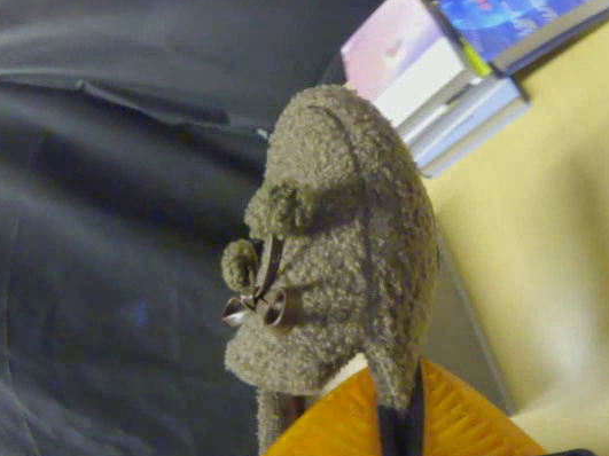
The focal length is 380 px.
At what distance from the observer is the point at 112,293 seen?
2.240ft

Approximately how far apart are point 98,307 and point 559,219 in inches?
30.49

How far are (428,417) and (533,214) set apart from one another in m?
0.298

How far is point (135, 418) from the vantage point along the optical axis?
0.601m

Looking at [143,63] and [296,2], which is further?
[143,63]

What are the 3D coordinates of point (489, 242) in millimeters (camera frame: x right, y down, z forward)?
(191, 18, 359)

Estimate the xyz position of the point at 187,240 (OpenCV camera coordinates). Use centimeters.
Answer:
(-26.0, 3.0, 80.2)

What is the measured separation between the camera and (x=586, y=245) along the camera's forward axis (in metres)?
0.259

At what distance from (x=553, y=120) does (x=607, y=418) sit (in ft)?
1.107

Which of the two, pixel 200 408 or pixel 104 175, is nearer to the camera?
pixel 200 408

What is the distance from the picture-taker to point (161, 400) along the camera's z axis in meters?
0.643

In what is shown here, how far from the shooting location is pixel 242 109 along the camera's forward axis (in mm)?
910

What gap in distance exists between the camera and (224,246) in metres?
0.839

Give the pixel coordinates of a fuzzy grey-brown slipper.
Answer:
(337,241)

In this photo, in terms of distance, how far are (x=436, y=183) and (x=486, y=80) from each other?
6.60 inches

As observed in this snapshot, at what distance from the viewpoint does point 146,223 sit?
0.767 m

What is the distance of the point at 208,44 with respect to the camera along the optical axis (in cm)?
70.5

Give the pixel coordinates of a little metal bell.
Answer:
(258, 307)

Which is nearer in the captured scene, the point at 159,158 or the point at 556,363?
the point at 556,363
